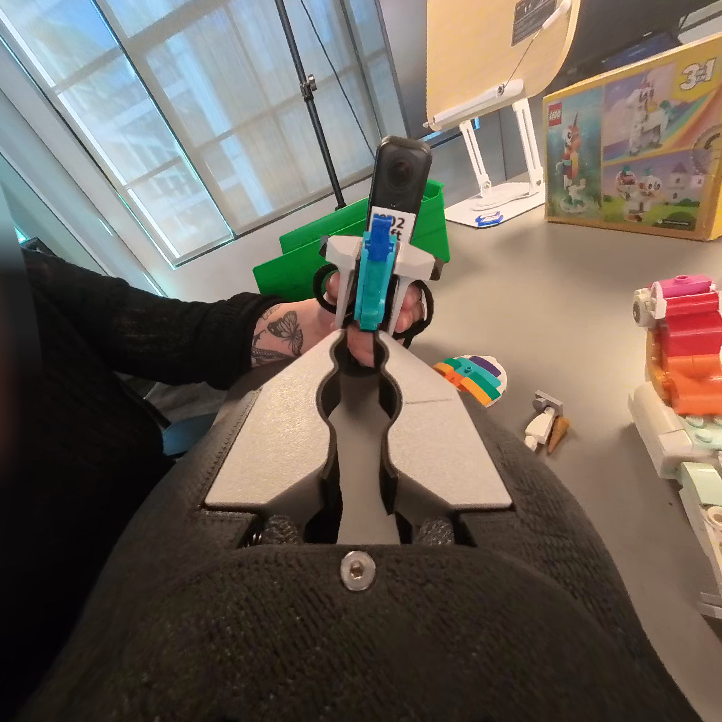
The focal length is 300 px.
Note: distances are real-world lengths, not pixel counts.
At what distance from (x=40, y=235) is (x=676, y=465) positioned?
11.620ft

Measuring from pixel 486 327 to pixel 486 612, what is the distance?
0.274 metres

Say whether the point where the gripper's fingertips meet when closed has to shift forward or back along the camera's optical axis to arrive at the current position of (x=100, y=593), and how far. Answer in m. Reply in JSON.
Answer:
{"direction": "back", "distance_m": 0.102}

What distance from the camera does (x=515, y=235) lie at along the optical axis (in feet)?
1.418

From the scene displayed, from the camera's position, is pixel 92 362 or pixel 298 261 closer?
pixel 92 362

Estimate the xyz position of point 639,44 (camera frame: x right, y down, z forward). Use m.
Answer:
(1.021, -1.161, 1.110)

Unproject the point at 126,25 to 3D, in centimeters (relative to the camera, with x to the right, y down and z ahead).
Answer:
(-160.4, -229.0, 206.9)

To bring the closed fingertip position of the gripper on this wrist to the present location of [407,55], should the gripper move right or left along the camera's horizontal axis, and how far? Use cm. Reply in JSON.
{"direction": "right", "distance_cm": 17.6}

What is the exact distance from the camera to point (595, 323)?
240mm

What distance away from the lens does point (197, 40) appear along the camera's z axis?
2.122m

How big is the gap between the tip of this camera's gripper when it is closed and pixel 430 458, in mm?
89

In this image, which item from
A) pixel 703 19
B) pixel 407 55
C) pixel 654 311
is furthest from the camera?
pixel 703 19

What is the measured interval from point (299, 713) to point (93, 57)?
359.2cm

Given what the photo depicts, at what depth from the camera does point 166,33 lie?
6.890 feet

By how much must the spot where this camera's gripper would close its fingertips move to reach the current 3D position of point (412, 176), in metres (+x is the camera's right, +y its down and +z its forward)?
(0.043, -0.137, 0.094)

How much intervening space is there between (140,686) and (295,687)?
20mm

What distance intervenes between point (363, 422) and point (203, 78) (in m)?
3.133

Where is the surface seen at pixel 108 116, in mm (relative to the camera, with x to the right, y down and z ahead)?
(-1945, -1882, 2334)

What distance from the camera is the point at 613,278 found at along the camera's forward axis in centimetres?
27.6

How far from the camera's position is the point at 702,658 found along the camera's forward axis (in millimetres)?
102

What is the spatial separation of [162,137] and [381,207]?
3152 millimetres

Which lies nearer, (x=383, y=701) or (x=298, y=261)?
(x=383, y=701)

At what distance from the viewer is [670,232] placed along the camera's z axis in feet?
0.945

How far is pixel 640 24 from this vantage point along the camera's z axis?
110.5 centimetres

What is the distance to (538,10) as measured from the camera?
361 mm

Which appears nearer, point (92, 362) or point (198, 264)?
point (92, 362)

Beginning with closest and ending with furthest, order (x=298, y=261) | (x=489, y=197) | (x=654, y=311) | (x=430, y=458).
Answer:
(x=430, y=458) → (x=654, y=311) → (x=298, y=261) → (x=489, y=197)
